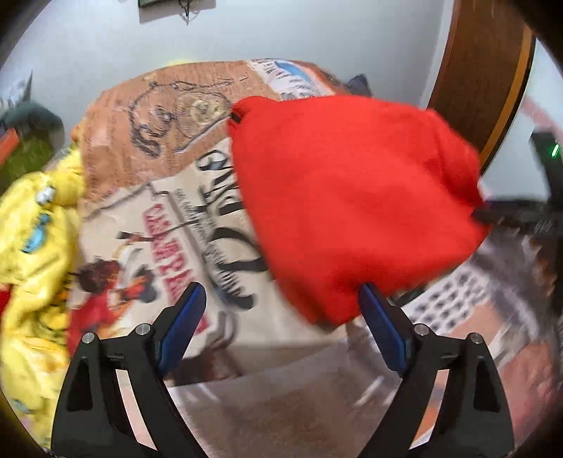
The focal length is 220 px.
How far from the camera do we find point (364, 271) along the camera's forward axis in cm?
11.2

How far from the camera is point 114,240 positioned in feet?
0.811

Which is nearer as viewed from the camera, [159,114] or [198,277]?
[198,277]

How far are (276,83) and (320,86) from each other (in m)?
0.104

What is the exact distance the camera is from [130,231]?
0.261 meters

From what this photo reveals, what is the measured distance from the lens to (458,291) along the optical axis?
0.126m

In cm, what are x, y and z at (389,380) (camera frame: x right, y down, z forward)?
(6.8, 9.6, 9.8)

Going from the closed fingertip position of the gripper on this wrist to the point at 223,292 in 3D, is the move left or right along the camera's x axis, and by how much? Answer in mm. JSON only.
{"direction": "left", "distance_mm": 45}

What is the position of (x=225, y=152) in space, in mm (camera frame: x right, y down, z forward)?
(-85, -113, 306)

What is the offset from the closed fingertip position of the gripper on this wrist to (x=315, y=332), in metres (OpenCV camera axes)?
(0.023, 0.035, 0.001)

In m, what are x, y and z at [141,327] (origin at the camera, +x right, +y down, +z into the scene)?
(-0.055, 0.039, 0.065)

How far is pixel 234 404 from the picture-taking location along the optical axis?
0.344ft

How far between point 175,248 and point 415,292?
0.836 ft

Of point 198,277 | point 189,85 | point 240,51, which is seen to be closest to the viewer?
point 198,277

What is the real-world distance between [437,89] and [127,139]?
222.2 centimetres

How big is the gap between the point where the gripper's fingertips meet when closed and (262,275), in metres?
0.035

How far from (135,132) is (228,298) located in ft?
1.124

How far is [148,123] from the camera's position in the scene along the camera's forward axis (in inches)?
12.01

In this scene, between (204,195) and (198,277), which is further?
(204,195)

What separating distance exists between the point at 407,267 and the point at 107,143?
44.0 centimetres

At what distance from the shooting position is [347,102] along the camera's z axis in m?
0.179

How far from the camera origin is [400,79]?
126.9 centimetres

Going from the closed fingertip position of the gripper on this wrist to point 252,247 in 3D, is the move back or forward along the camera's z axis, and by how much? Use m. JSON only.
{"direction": "forward", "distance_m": 0.047}

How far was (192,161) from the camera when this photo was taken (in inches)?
12.95

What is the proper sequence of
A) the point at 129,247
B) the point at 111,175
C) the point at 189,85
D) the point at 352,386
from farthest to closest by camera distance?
1. the point at 189,85
2. the point at 111,175
3. the point at 129,247
4. the point at 352,386

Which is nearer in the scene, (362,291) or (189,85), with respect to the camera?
(362,291)

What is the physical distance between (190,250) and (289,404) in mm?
193
